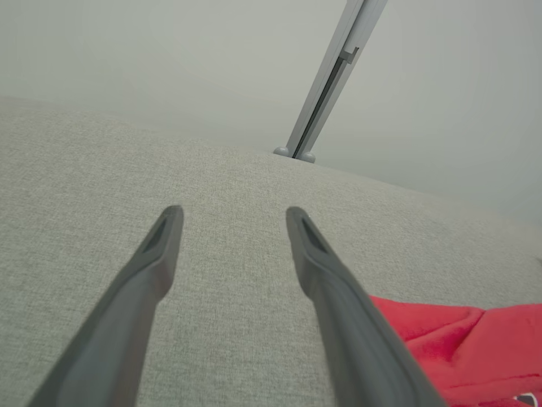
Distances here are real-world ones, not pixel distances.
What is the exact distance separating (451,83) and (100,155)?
73.9 centimetres

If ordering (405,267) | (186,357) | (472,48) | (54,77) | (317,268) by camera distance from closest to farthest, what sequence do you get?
(317,268) < (186,357) < (405,267) < (54,77) < (472,48)

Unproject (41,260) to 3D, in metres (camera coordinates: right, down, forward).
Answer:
(-0.156, 0.040, 0.173)

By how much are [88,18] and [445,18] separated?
0.719 metres

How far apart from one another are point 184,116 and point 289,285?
1.781 feet

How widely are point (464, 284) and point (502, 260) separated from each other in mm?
115

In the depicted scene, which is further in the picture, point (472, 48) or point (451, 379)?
point (472, 48)

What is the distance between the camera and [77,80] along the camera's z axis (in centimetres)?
56.0

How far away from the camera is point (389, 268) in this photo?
0.921 ft

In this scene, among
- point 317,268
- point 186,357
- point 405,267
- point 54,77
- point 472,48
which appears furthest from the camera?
point 472,48

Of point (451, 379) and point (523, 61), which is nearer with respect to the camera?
point (451, 379)

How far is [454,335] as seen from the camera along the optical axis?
22.3 centimetres

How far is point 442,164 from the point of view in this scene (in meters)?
0.790

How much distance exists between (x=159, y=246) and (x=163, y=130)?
35.0cm

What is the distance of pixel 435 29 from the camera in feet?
1.895

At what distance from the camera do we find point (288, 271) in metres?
0.237

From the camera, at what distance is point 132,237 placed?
8.31 inches

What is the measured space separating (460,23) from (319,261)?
0.734 metres

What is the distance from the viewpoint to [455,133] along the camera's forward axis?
733mm

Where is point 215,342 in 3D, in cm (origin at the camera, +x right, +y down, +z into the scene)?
(-3.5, 8.8, 17.5)

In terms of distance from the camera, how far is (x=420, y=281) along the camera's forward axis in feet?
0.922

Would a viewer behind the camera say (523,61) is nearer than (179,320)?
No

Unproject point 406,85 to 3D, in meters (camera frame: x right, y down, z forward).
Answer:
(0.310, -0.272, 0.649)
